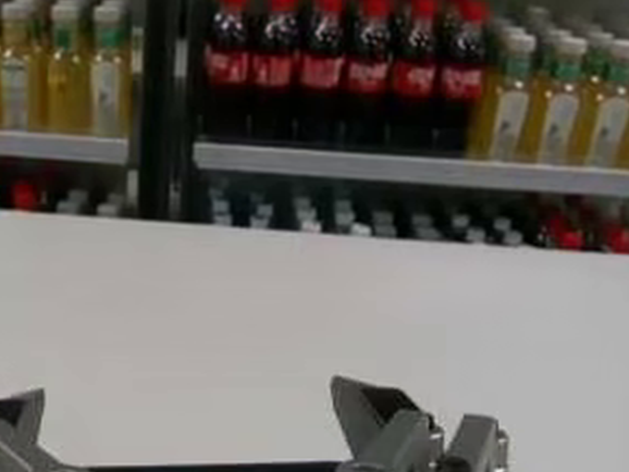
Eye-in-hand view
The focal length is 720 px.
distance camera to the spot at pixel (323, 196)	135 centimeters
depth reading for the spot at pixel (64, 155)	109 centimeters
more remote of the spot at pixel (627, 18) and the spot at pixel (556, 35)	the spot at pixel (627, 18)
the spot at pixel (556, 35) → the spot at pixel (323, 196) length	45 centimeters
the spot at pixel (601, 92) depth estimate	117 centimeters
